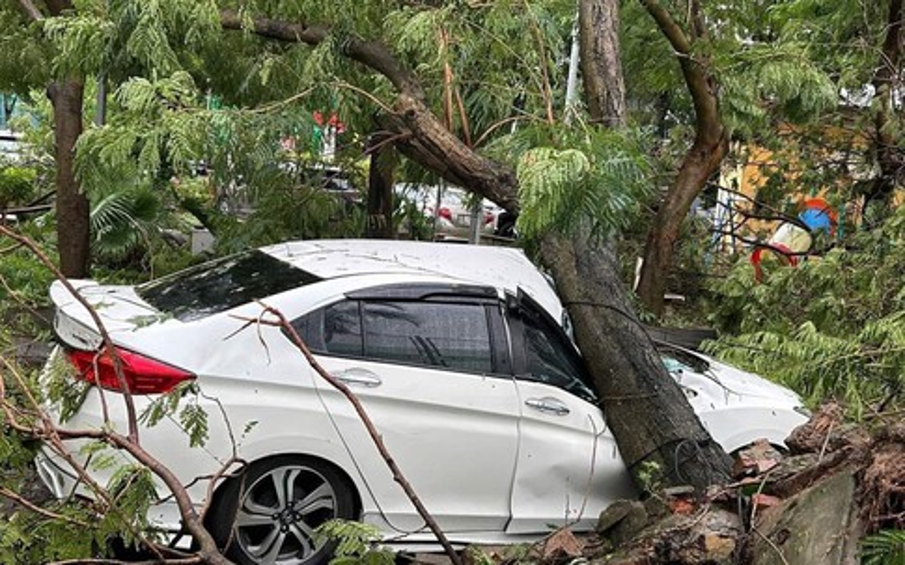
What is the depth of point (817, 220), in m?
10.074
